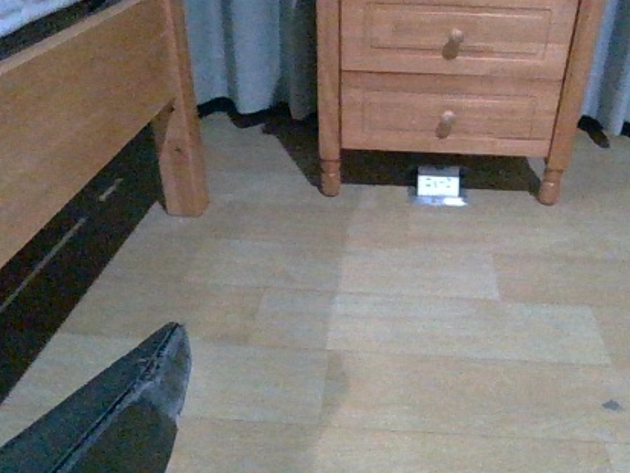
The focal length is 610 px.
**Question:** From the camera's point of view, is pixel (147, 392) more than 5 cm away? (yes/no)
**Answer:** Yes.

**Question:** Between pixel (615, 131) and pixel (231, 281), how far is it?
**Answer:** Approx. 89.5 cm.

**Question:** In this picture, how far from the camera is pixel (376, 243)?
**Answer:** Approx. 105.5 cm.

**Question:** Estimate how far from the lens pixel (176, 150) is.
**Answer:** Approx. 101.5 cm.

